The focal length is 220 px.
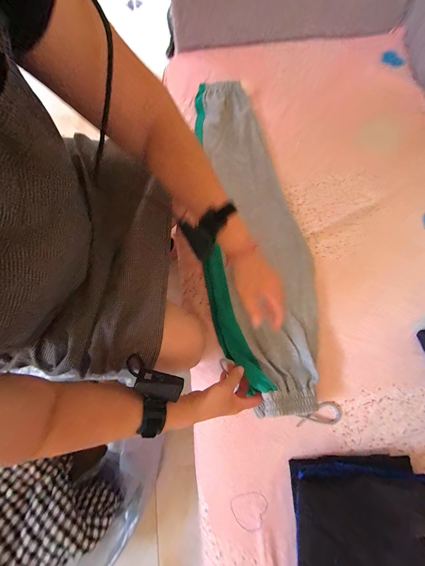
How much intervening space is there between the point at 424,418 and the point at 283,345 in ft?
1.123

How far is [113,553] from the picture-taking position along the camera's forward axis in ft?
1.925

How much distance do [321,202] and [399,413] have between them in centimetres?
52.9

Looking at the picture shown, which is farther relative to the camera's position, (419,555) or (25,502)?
(25,502)

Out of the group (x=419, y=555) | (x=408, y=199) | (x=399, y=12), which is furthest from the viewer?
(x=399, y=12)

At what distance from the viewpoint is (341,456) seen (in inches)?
18.23

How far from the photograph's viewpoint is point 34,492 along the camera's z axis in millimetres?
537

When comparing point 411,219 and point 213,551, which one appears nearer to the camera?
point 213,551

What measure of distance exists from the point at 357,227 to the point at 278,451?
56.6cm

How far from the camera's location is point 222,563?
430 mm

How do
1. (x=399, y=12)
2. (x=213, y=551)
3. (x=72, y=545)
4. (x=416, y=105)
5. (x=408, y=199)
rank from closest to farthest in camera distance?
(x=213, y=551) < (x=72, y=545) < (x=408, y=199) < (x=416, y=105) < (x=399, y=12)

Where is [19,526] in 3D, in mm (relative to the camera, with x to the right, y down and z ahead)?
(-431, 546, 497)

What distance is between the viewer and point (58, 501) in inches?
20.96

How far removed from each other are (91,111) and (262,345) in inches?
19.09

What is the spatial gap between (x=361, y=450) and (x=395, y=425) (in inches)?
3.65

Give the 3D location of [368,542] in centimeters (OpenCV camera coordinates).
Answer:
(27.4, 45.7, 39.1)

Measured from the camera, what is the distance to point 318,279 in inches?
21.79

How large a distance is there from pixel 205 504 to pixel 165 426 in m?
0.278

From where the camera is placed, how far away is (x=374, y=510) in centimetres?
39.7

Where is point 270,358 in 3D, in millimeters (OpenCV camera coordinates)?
(122, 160, 470)

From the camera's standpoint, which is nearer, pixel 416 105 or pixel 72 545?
pixel 72 545

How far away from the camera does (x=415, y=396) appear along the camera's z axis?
1.595ft

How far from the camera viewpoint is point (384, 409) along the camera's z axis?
18.99 inches
